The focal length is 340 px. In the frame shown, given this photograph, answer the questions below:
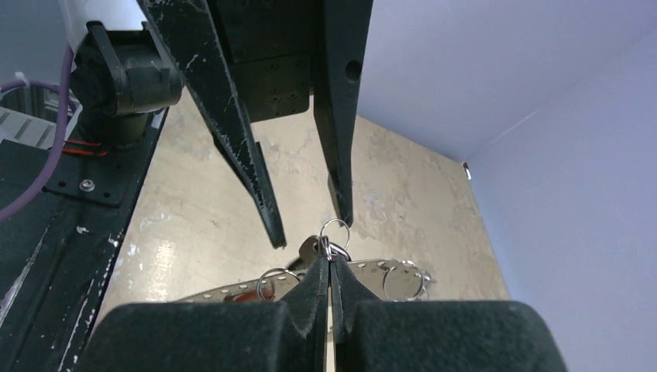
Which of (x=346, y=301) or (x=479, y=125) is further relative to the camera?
(x=479, y=125)

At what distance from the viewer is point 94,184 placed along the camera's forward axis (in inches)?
14.32

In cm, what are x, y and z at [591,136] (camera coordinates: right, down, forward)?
(52.9, -11.2, 68.5)

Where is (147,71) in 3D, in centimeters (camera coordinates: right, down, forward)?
(-17.7, -11.2, 31.6)

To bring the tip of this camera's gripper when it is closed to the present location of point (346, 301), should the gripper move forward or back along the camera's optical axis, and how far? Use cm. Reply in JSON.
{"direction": "back", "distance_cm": 6.2}

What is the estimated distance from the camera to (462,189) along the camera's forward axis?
0.838 m

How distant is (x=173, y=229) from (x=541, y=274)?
2.288 ft

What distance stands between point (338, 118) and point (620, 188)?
701 millimetres

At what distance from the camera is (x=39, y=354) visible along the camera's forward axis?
0.275m

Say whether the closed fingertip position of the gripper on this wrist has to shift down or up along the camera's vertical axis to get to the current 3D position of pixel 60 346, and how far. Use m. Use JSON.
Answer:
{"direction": "down", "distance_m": 0.107}

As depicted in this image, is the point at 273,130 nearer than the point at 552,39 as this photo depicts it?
Yes

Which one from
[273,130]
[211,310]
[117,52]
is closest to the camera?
[211,310]

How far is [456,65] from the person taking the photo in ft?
2.290

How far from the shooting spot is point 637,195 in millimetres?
592

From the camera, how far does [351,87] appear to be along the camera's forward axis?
15.1 cm

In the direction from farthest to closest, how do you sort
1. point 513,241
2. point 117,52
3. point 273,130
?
1. point 513,241
2. point 273,130
3. point 117,52

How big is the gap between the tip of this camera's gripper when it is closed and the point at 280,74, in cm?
8.9

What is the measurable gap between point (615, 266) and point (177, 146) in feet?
2.457

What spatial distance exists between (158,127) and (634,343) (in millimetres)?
804

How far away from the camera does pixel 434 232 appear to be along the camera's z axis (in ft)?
2.218

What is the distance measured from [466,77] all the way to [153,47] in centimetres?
61.7

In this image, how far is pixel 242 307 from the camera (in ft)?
0.112

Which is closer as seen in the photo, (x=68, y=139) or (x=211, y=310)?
(x=211, y=310)

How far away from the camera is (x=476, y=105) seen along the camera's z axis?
2.565ft

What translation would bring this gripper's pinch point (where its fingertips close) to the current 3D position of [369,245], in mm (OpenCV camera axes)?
(58, 64, 407)

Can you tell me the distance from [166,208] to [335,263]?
34.4 centimetres

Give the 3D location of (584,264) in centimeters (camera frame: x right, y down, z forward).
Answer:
(47.2, 14.0, 62.9)
